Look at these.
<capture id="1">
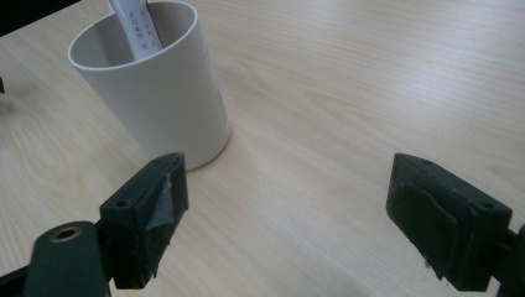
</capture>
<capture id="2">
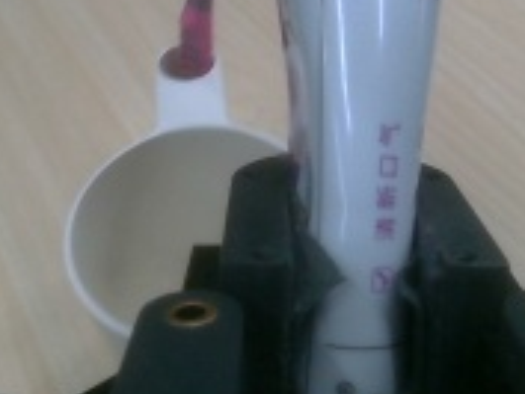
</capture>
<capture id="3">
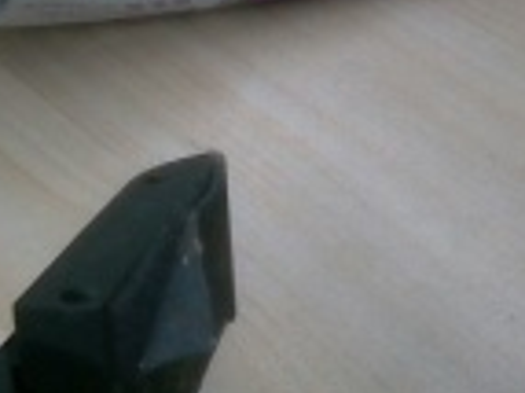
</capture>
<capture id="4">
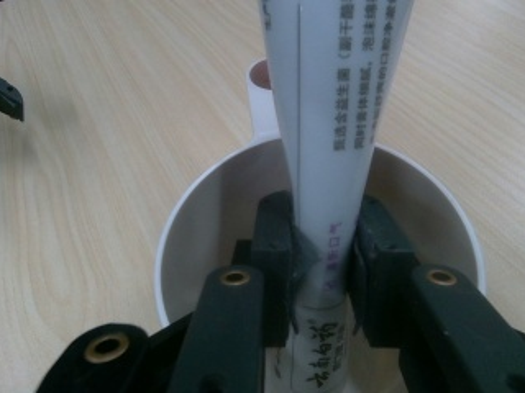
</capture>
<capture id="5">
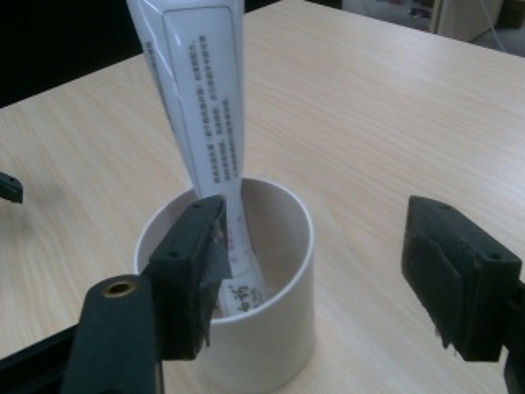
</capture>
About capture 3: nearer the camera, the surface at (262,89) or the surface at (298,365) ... the surface at (298,365)
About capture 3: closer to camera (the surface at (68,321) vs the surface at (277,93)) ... the surface at (68,321)
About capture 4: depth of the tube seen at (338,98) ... 5.4 cm
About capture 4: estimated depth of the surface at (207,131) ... 25.3 cm
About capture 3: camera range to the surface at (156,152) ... 15.2 cm
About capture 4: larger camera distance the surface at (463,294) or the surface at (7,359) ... the surface at (7,359)
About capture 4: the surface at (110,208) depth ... 22.0 cm
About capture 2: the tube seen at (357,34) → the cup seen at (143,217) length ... 15.5 cm
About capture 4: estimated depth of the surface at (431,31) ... 30.8 cm
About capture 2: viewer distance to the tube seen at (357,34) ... 7.9 cm
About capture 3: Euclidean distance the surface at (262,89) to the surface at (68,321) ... 9.2 cm
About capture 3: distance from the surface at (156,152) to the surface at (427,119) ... 5.0 cm
